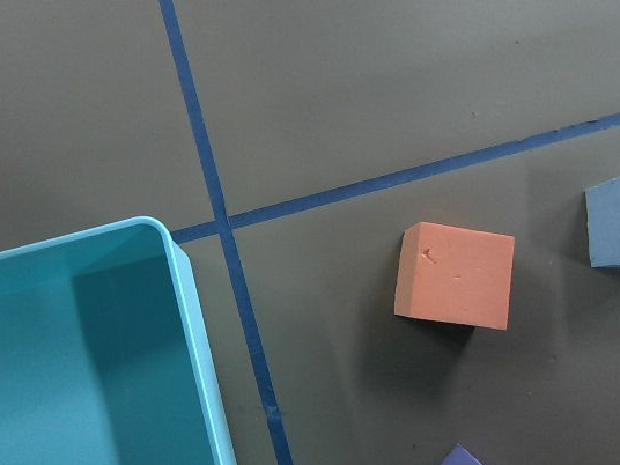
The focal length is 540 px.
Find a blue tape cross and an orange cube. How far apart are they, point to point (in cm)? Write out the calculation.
Blue tape cross: at (204, 146), depth ≈ 39.8 cm
Orange cube: at (456, 270), depth ≈ 34.2 cm
Offset across the image ≈ 19.4 cm
Depth offset = 39.8 − 34.2 = 5.6 cm
Straight-line distance = √(offset across the image² + depth offset²) = √(19.4² + 5.6²) = 20.2 cm
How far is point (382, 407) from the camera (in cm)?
38.2
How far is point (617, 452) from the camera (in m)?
0.392
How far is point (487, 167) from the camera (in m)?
0.416
